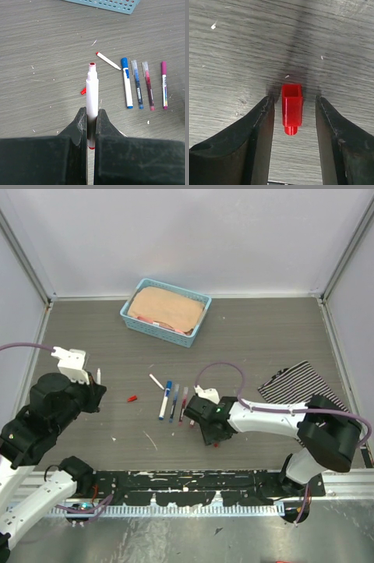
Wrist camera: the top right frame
lens-to-small red cap at (291, 106) distance (cm):
14
